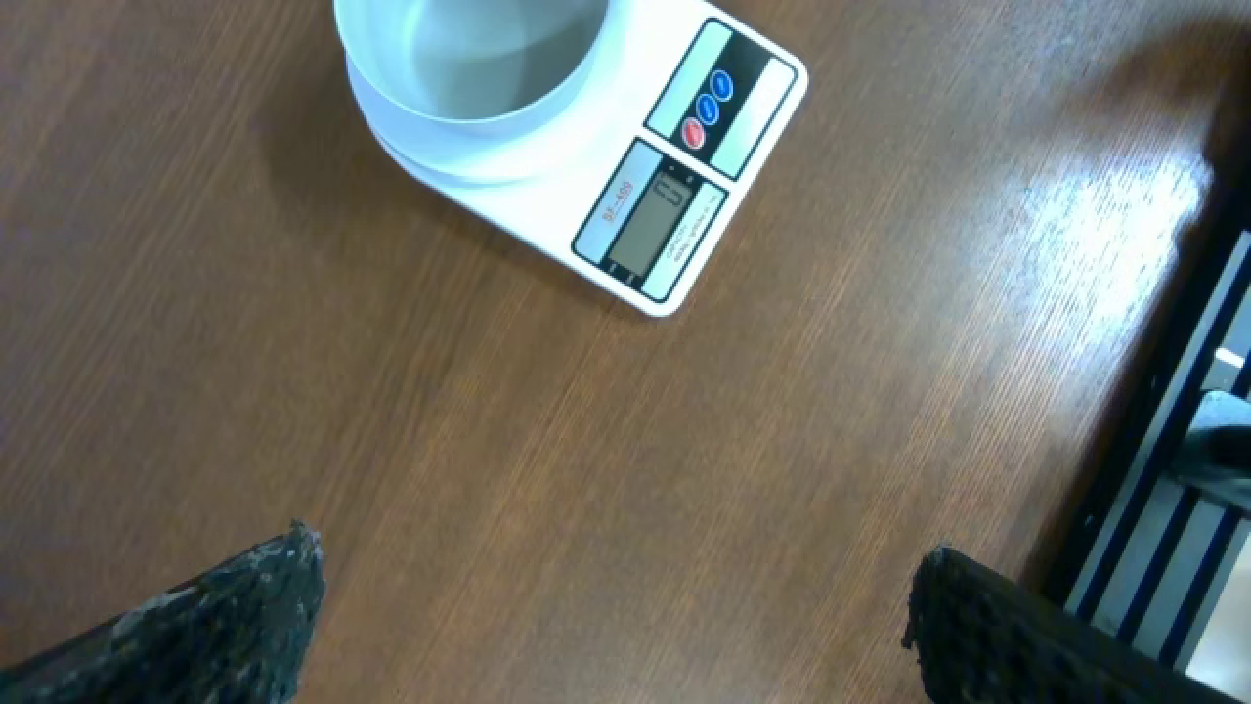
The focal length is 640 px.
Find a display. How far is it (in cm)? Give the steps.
Position in the image: (657, 214)
Edges: (624, 267), (677, 181)
Size in pixels = sqrt((677 - 624)^2 + (267 - 181)^2) = 101 px
Physical size: about 5.2 cm
Distance = focal length * physical size / size in pixels = 640 * 5.2 / 101 = 33.0 cm
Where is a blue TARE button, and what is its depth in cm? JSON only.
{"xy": [724, 85], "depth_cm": 32.5}
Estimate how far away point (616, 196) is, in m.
0.321
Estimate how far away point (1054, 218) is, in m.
0.330
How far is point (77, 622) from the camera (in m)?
0.342
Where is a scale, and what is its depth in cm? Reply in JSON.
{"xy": [614, 184], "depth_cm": 32.1}
